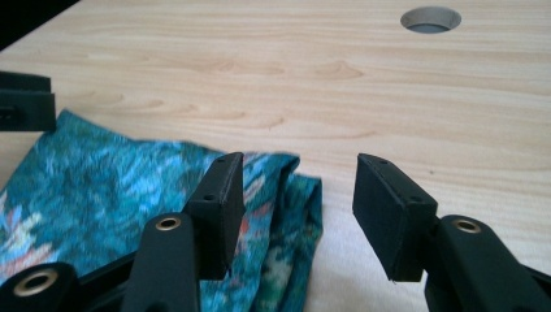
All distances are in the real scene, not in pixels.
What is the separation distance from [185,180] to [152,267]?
0.113 meters

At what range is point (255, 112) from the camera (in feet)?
0.729

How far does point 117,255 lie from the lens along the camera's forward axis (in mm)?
151

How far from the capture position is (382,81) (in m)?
0.218

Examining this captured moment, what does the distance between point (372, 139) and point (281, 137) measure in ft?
0.201

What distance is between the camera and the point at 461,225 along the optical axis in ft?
0.216

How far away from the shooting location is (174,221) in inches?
2.69

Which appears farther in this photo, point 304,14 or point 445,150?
point 304,14

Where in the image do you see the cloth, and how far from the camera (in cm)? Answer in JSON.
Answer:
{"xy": [98, 182], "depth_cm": 17.4}

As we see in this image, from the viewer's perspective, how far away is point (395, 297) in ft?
0.416

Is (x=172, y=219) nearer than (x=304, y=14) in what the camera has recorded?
Yes

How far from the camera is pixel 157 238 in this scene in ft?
0.202

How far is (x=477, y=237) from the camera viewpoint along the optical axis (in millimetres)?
61

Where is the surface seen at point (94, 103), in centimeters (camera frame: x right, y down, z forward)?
(-17.7, -5.1, 27.5)

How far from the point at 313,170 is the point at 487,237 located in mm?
119

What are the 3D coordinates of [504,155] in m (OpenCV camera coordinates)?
(0.132, 0.000, 0.160)

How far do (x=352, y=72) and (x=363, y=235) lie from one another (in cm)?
14.0

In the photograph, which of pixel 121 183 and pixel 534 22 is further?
pixel 534 22
